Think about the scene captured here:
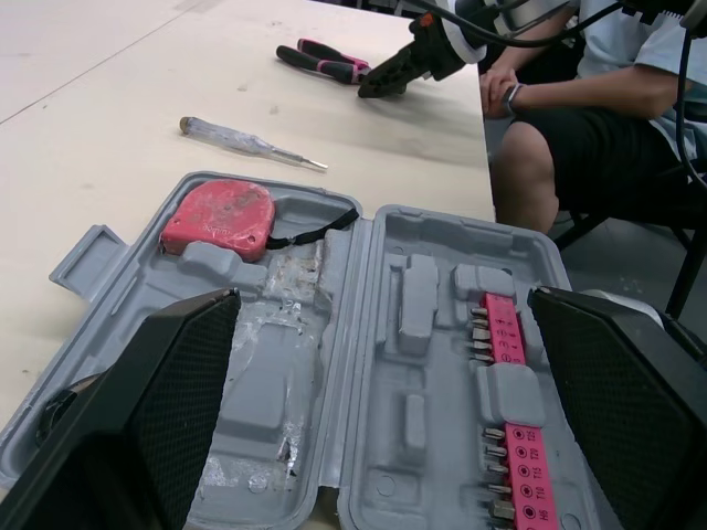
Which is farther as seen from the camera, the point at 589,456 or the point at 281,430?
the point at 281,430

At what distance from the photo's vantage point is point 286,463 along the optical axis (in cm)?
17.8

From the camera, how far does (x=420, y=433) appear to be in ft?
0.62

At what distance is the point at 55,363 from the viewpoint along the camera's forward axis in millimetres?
179

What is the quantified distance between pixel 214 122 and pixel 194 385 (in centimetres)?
35.0

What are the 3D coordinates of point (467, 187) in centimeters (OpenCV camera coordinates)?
(9.7, -6.7, 35.7)

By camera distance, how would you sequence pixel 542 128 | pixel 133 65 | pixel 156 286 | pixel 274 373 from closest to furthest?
1. pixel 274 373
2. pixel 156 286
3. pixel 133 65
4. pixel 542 128

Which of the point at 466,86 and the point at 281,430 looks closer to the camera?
the point at 281,430

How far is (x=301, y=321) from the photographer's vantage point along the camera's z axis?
0.750 feet

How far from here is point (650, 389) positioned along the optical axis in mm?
62

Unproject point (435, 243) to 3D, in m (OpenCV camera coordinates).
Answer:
(0.056, -0.016, 0.284)

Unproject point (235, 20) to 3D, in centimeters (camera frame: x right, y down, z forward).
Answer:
(-15.3, -33.2, 57.7)

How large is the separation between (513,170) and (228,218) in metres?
0.75

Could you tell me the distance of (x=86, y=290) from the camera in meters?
0.20

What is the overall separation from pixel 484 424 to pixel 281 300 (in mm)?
119

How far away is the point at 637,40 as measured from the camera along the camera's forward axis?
905mm

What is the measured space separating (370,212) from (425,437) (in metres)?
0.17

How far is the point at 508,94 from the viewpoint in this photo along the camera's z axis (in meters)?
0.94

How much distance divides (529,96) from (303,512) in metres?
0.98

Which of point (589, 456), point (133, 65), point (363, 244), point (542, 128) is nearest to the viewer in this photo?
point (589, 456)

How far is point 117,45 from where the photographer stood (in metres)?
0.47

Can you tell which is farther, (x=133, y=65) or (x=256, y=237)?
(x=133, y=65)

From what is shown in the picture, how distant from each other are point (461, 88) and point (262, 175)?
0.30 metres
